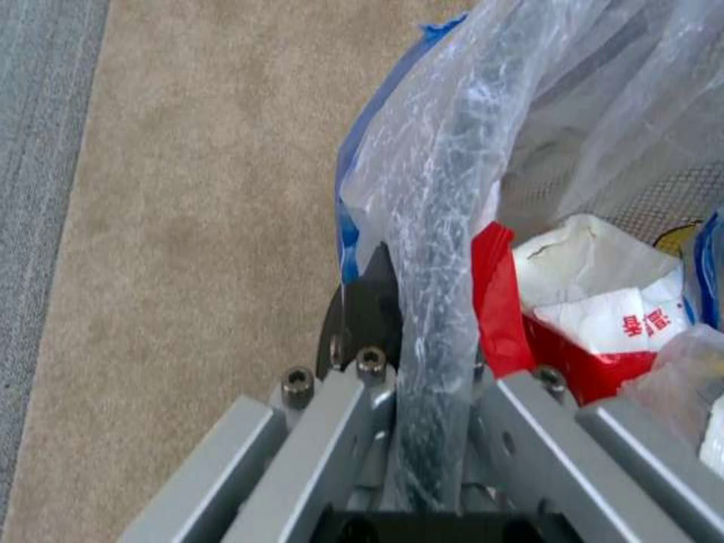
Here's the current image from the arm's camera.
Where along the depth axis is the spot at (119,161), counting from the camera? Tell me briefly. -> 20.6 in, roughly.
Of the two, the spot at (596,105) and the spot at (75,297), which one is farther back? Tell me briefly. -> Looks like the spot at (75,297).
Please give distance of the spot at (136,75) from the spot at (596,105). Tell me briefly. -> 25.6 in
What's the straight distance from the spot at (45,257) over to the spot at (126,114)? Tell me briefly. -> About 7.5 in apart.
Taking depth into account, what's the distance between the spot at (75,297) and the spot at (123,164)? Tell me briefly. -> 6.1 in
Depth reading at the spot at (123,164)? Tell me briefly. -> I'd estimate 20.4 in.
